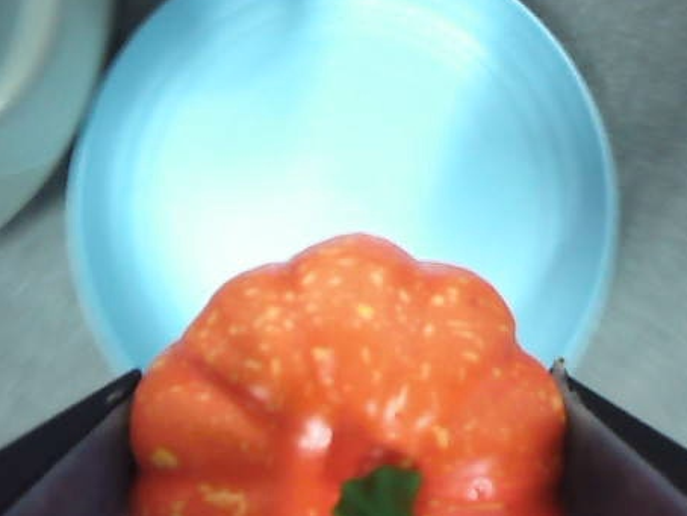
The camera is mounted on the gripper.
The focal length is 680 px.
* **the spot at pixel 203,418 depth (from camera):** 104 millimetres.
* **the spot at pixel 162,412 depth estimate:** 106 millimetres.
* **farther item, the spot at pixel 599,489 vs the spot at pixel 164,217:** The spot at pixel 164,217.
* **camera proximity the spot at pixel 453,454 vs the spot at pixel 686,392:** The spot at pixel 453,454.
